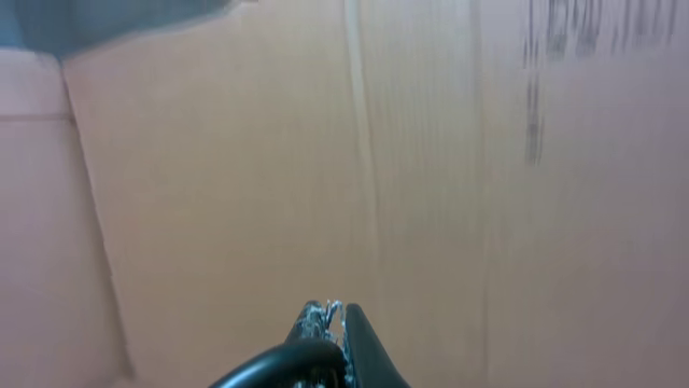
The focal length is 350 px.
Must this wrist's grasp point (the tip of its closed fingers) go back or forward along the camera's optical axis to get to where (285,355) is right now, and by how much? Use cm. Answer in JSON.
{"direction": "back", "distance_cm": 3.2}

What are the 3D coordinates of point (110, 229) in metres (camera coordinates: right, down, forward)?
(-0.524, 0.083, 0.785)

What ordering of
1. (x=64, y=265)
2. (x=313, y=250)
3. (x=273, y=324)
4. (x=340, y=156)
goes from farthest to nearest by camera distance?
(x=64, y=265), (x=273, y=324), (x=313, y=250), (x=340, y=156)

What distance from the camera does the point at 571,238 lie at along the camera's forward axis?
0.36m

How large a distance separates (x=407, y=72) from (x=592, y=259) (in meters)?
0.28

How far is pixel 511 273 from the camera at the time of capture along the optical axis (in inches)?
15.51

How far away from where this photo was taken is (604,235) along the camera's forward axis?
344 mm

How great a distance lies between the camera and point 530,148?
0.36 metres

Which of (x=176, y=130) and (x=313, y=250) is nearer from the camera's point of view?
(x=313, y=250)

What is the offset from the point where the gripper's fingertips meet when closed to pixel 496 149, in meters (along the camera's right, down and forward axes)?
(0.166, -0.081, 0.278)

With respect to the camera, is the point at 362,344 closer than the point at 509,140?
Yes

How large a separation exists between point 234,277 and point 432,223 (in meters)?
0.38

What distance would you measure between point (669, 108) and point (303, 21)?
1.286 feet

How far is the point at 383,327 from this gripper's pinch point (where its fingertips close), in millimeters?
430

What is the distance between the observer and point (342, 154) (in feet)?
1.51

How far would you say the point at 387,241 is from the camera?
1.505 feet

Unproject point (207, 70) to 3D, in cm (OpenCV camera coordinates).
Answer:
(-21.1, -19.0, 54.4)

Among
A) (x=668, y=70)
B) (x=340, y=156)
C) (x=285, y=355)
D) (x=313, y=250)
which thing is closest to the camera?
(x=285, y=355)

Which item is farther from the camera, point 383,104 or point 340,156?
point 340,156

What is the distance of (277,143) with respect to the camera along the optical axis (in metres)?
0.51

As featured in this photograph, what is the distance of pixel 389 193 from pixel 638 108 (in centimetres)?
25.7

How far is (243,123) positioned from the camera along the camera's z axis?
531 mm

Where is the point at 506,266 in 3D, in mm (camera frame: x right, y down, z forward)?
(187, 84, 395)

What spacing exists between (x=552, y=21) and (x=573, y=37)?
24 mm

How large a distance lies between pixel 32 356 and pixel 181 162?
589 mm

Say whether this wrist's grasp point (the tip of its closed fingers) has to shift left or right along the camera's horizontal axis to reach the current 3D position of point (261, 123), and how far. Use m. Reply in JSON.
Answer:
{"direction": "left", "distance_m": 0.119}

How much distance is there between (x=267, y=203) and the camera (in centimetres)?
54.3
